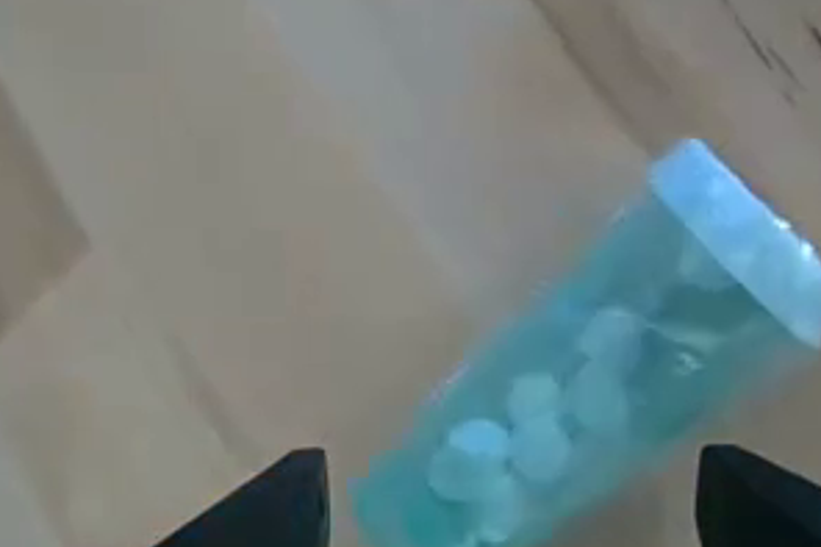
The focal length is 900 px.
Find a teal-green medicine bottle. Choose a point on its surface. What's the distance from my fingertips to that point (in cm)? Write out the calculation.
Where the fingertips would meet: at (530, 482), depth: about 10.9 cm
Teal-green medicine bottle: at (697, 301), depth: about 9.7 cm
Ahead = object depth - fingertip depth = 9.7 - 10.9 = -1.2 cm
Right of the fingertips: about 1.7 cm
Down from the fingertips: about -2.1 cm
Straight-line distance = sqrt(ahead^2 + right^2 + down^2) = sqrt((-1.2)^2 + 1.7^2 + (-2.1)^2) = 3.0 cm
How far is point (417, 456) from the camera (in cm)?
12.4
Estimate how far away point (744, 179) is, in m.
0.12
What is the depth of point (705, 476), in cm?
10.5
